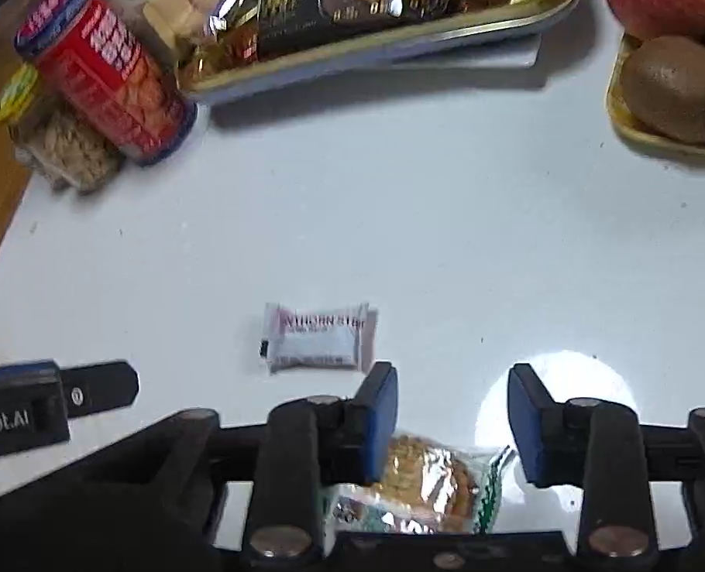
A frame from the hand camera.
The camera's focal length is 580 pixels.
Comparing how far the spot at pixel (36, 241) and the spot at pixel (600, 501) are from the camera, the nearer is the spot at pixel (600, 501).
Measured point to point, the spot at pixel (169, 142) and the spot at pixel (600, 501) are 44.9 cm apart.
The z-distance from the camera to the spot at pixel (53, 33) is 33.7 cm.
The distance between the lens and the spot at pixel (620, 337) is 24.2 cm.
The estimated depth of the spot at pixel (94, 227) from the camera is 46.6 cm.
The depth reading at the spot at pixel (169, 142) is 44.8 cm.
